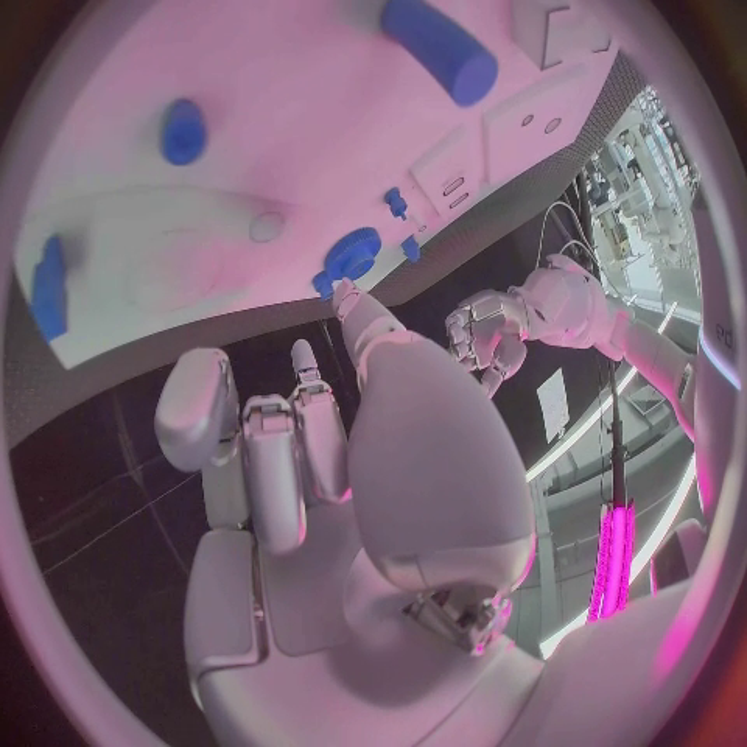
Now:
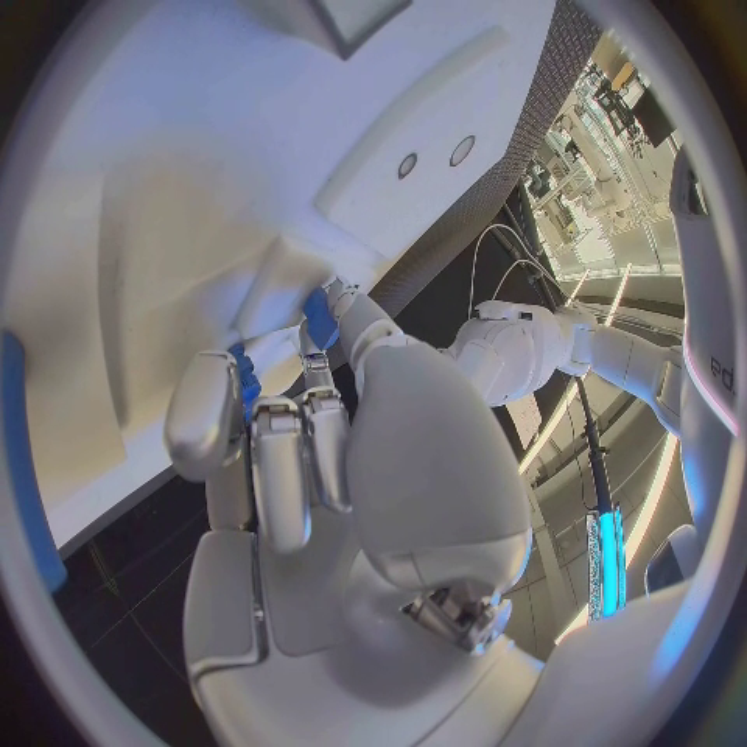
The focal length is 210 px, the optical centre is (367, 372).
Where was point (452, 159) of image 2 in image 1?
[546, 126]
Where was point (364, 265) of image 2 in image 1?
[477, 179]
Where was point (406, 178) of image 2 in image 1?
[523, 125]
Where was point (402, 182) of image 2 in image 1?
[520, 127]
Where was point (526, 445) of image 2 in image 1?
[550, 440]
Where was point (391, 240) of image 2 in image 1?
[497, 168]
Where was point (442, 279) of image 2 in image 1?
[500, 247]
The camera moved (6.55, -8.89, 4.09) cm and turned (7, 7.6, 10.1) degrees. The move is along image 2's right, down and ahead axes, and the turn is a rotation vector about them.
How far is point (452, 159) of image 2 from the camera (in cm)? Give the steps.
Match in image 1: (546, 126)
Lens distortion: too large to triangulate
Depth by eye ≈ 10.4 cm
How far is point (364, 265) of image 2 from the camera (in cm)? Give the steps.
Match in image 1: (477, 179)
Lens distortion: too large to triangulate
Depth by eye ≈ 15.9 cm
